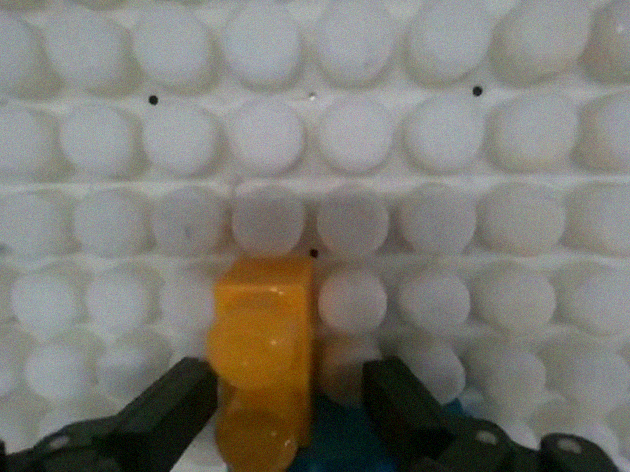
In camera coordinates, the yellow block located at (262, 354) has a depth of 4 inches.
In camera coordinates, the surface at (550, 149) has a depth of 5 inches.
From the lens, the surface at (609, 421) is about 6 inches away.
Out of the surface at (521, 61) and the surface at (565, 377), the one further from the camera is the surface at (565, 377).
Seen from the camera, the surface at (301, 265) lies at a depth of 6 inches.
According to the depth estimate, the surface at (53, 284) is 6 inches from the camera.
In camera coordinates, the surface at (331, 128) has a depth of 5 inches.
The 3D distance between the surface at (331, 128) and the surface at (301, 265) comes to 2 inches.
